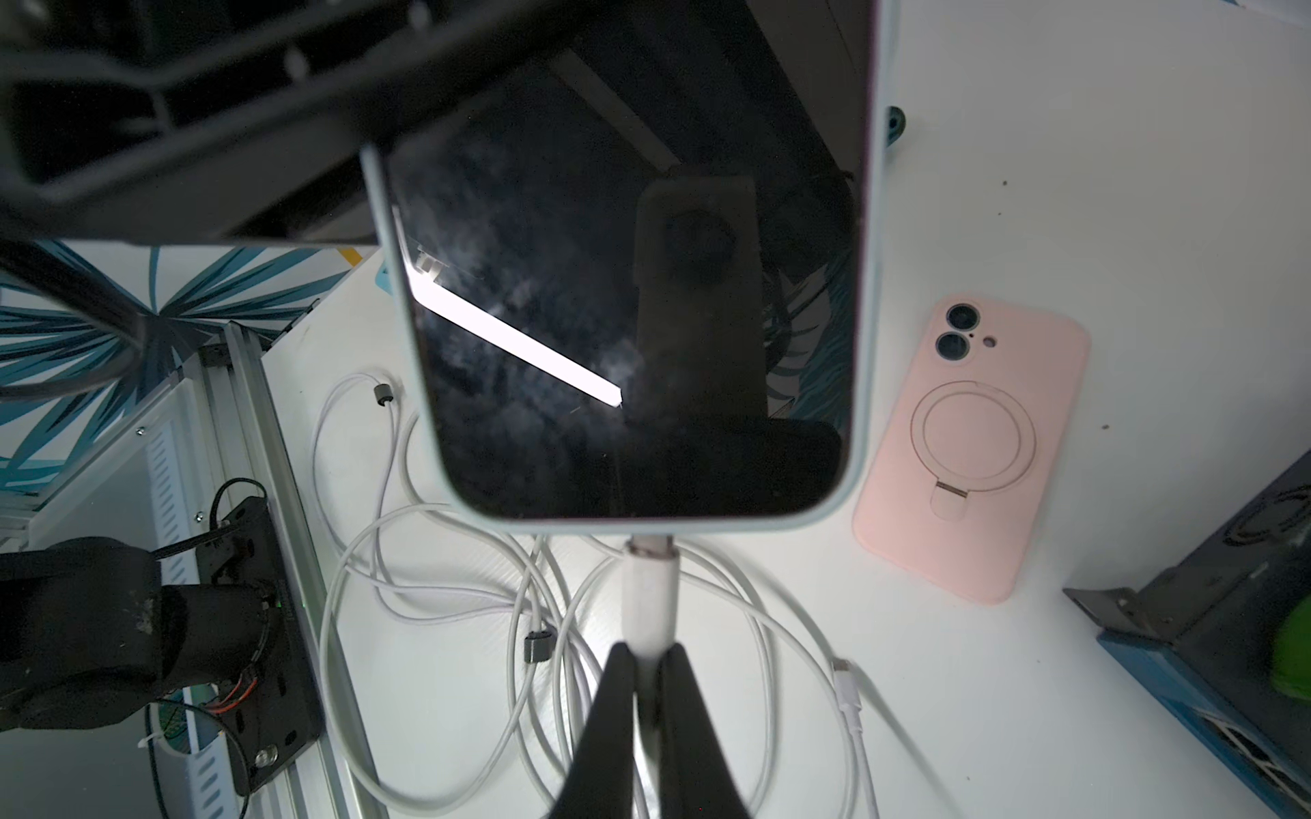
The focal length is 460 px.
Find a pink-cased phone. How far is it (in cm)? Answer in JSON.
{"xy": [976, 428], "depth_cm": 25.0}
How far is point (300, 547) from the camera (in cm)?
38.3
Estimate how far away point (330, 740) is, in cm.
32.2
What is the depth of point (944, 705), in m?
0.227
